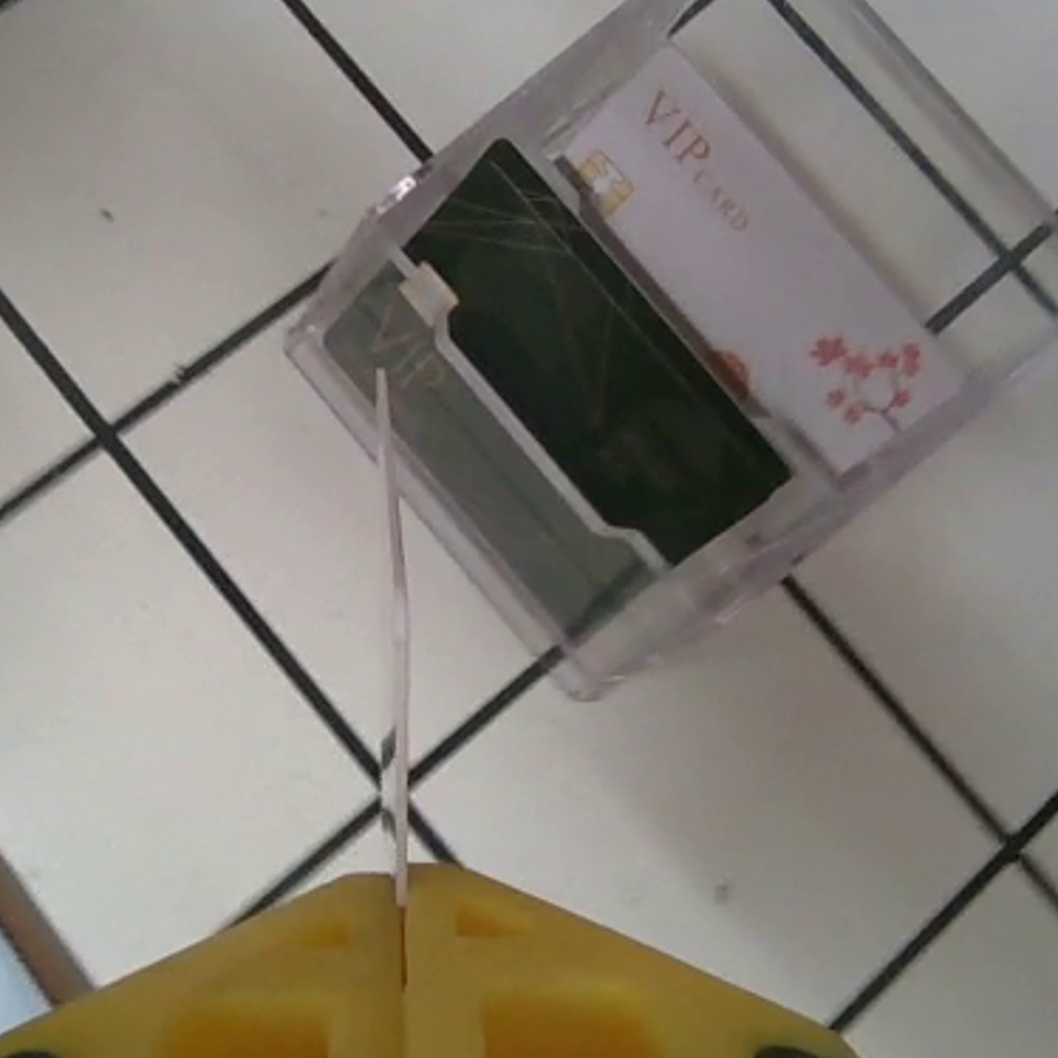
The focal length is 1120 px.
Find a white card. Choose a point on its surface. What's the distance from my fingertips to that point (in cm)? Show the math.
Where the fingertips would meet: pixel (400, 933), depth: about 9.3 cm
White card: pixel (787, 304), depth: about 21.7 cm
Ahead = object depth - fingertip depth = 21.7 - 9.3 = 12.4 cm
Right of the fingertips: about 7.8 cm
Down from the fingertips: about -7.7 cm
Straight-line distance = sqrt(ahead^2 + right^2 + down^2) = sqrt(12.4^2 + 7.8^2 + (-7.7)^2) = 16.5 cm
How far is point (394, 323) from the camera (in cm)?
22.8
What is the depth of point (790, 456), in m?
0.21
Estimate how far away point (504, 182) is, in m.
0.22
